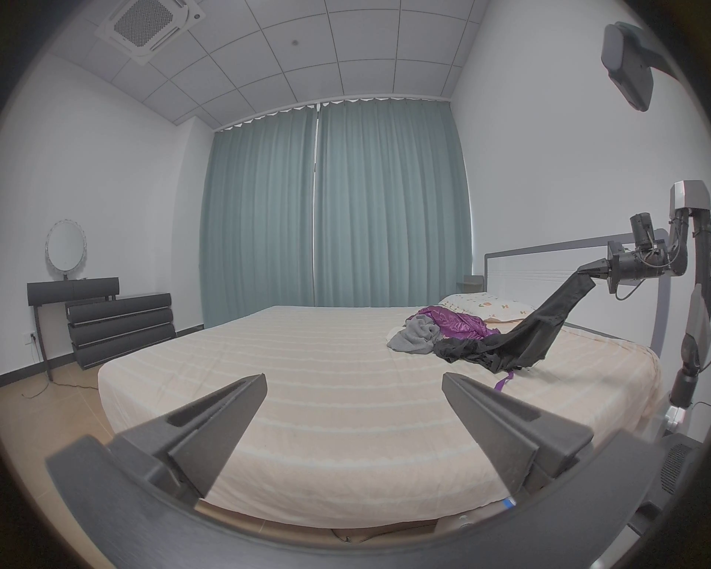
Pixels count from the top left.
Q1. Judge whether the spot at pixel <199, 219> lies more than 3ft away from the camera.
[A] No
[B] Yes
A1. [B]

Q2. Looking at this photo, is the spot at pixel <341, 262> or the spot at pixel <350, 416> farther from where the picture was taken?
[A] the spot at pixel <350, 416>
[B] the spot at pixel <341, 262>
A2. [B]

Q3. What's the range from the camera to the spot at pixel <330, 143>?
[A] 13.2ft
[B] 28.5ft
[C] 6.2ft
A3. [C]

